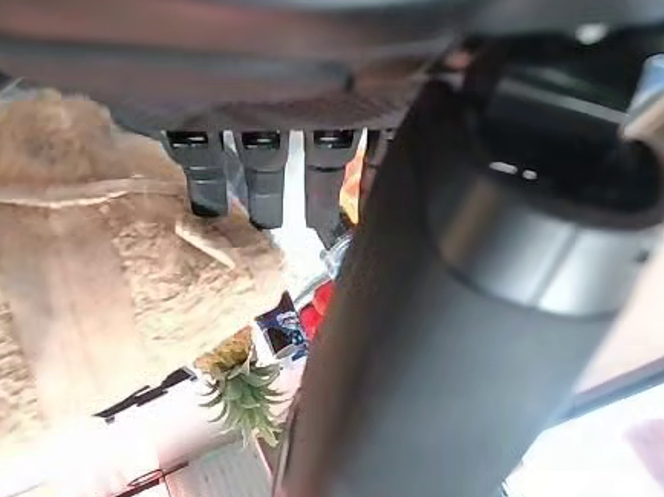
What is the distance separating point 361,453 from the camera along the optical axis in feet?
0.23

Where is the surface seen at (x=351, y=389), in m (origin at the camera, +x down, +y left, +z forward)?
(0.020, -0.003, 0.067)

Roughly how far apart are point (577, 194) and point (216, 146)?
97 mm

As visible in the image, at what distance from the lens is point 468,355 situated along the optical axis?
5.6cm

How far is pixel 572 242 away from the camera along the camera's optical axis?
0.160 feet

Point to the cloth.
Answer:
[20, 314]

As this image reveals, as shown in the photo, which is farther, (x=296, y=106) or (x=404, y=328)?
(x=296, y=106)

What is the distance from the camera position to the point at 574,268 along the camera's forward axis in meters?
0.05

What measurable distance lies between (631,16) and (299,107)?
47 millimetres

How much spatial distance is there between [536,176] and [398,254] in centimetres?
1.7

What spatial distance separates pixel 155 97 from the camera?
67mm

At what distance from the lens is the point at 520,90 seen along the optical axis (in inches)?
2.04

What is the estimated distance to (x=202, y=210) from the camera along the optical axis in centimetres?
16.1

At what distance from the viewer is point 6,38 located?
0.06 m

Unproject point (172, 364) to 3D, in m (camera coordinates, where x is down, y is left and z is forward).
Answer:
(0.042, 0.058, 0.163)

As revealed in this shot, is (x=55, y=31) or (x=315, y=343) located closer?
(x=55, y=31)

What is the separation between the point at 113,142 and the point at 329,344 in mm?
133
